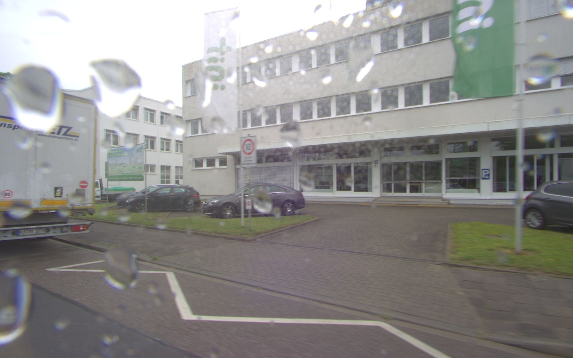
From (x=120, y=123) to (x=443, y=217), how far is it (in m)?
37.3

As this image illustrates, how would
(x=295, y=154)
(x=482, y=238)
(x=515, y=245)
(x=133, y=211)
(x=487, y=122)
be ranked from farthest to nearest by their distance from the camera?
1. (x=295, y=154)
2. (x=133, y=211)
3. (x=487, y=122)
4. (x=482, y=238)
5. (x=515, y=245)

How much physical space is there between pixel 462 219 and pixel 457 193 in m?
6.70

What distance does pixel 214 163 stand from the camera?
2751 centimetres

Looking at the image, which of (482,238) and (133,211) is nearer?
(482,238)

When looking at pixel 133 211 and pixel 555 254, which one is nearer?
pixel 555 254

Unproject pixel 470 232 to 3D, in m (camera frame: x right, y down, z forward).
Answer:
(5.17, 1.30, 8.25)

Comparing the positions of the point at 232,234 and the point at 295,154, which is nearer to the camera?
the point at 232,234

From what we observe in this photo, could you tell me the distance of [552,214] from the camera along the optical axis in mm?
8342

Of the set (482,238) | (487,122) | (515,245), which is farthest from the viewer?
(487,122)

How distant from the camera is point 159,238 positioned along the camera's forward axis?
835cm

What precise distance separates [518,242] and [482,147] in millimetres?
11691

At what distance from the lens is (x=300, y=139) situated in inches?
781

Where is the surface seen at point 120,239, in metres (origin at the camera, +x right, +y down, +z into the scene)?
(-4.80, 1.52, 8.46)

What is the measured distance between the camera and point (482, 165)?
1646cm

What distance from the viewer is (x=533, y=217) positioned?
352 inches

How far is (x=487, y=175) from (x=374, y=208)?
6739 millimetres

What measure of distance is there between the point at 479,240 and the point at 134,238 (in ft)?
30.4

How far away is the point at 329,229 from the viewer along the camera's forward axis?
31.7ft

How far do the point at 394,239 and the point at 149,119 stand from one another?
4004 centimetres

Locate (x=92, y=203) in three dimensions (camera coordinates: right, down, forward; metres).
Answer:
(-5.19, 0.48, 7.84)

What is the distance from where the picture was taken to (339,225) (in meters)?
10.4

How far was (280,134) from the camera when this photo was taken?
2272 cm
